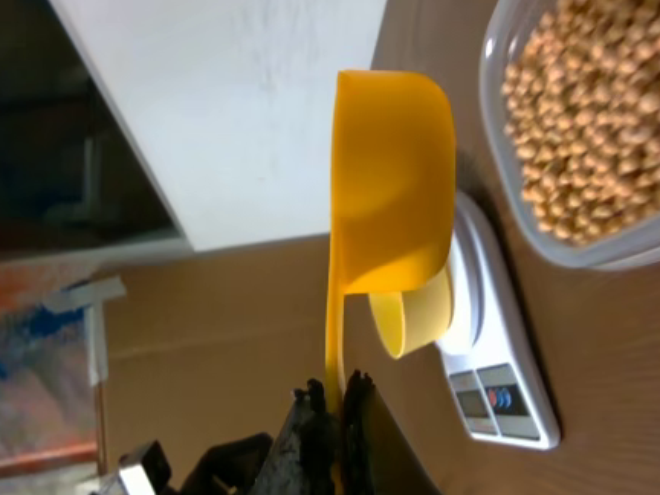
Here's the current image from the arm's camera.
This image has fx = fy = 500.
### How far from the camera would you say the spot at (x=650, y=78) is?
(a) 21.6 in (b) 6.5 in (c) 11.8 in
(b)

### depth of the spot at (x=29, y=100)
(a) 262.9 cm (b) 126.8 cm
(b)

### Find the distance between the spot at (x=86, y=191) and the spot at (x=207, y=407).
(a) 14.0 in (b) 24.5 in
(b)

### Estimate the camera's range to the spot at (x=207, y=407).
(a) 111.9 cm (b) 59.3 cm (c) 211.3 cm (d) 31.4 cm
(a)

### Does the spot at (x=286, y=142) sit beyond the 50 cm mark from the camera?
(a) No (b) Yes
(b)

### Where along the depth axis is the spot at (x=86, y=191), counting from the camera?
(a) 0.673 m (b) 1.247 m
(b)

